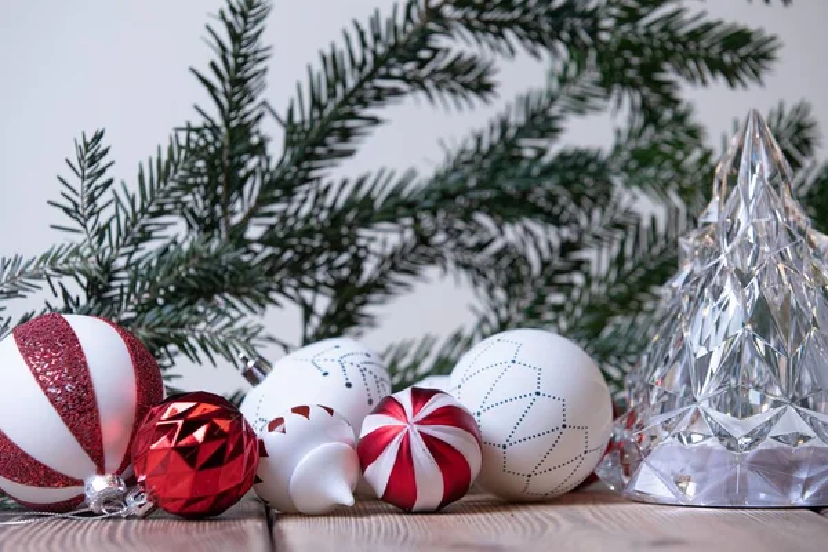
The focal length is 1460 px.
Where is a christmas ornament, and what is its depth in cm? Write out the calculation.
Position in the image: (534, 413)
Edge pixels: (509, 331), (559, 494)
Size in the image = √((559 - 509)² + (494 - 331)²) = 170 px
Real size ≈ 8.5 cm
Distance from the camera = focal length × real size / size in the image = 1460 × 8.5 / 170 = 73.0 cm
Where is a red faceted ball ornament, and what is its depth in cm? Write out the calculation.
Position in the image: (195, 454)
Edge pixels: (189, 393), (202, 516)
Size in the image = √((202 - 189)² + (516 - 393)²) = 124 px
Real size ≈ 5.7 cm
Distance from the camera = focal length × real size / size in the image = 1460 × 5.7 / 124 = 67.1 cm
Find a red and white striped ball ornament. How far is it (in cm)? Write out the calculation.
Position in the image: (420, 450)
Edge pixels: (391, 395), (447, 504)
Size in the image = √((447 - 391)² + (504 - 395)²) = 123 px
Real size ≈ 5.9 cm
Distance from the camera = focal length × real size / size in the image = 1460 × 5.9 / 123 = 70.0 cm
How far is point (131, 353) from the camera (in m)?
0.71
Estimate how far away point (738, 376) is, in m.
0.71
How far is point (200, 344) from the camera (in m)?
0.78
